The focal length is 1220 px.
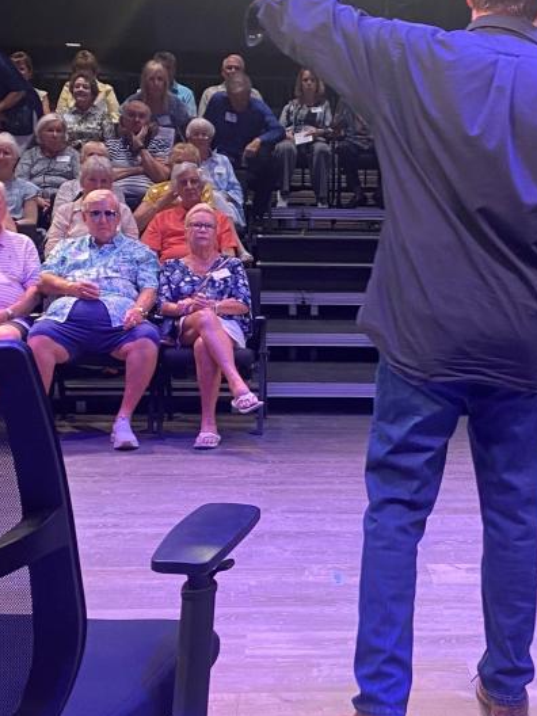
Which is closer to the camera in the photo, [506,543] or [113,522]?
[506,543]

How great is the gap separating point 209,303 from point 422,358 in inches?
140

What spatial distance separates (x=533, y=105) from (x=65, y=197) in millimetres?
4605

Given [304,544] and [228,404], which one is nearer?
[304,544]

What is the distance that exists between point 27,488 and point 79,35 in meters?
12.7

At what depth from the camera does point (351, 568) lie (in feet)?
11.8

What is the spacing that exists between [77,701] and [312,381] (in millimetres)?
5142

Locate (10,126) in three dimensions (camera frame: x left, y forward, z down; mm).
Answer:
(1669, 8226, -1502)

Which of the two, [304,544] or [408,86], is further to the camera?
[304,544]

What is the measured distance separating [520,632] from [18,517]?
4.84 ft

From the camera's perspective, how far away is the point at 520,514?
238 centimetres

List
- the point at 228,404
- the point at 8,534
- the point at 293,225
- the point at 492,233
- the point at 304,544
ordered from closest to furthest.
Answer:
1. the point at 8,534
2. the point at 492,233
3. the point at 304,544
4. the point at 228,404
5. the point at 293,225

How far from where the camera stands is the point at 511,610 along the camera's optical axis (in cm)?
244

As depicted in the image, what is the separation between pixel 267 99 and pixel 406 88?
1025 cm

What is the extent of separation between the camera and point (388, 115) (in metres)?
2.26

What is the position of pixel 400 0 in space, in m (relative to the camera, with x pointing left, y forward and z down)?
(-1.38, 12.70, -3.69)

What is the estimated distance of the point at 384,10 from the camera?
11697 millimetres

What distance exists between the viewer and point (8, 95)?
824cm

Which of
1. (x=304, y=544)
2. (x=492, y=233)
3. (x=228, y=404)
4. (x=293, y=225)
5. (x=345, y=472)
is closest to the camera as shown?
(x=492, y=233)

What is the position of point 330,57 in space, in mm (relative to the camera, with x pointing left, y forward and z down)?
(-117, 2297, -558)

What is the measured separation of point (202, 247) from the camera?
5821 millimetres

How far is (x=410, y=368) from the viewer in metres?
2.28

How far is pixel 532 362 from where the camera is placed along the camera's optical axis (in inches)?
88.5
